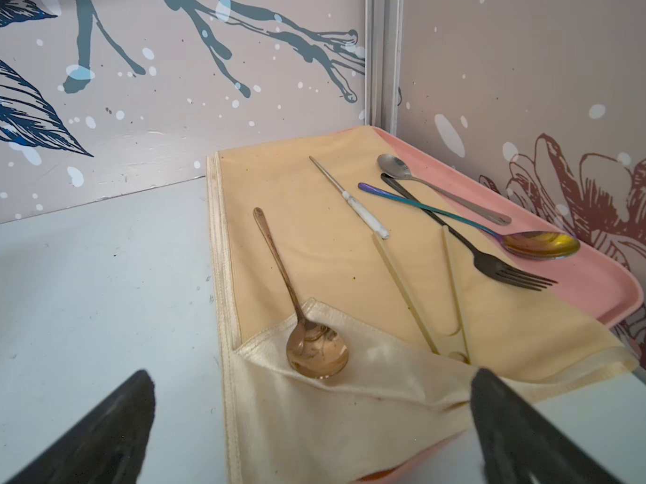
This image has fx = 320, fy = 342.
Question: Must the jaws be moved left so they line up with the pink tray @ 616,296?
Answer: Nope

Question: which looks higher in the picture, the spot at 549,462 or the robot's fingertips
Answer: The robot's fingertips.

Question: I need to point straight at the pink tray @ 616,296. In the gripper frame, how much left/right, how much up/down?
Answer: Right: 239 mm, down: 81 mm.

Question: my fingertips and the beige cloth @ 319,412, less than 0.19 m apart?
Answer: Yep

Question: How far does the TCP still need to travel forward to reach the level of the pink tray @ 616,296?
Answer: Approx. 129 mm.

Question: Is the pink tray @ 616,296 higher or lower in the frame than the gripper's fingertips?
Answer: Higher.

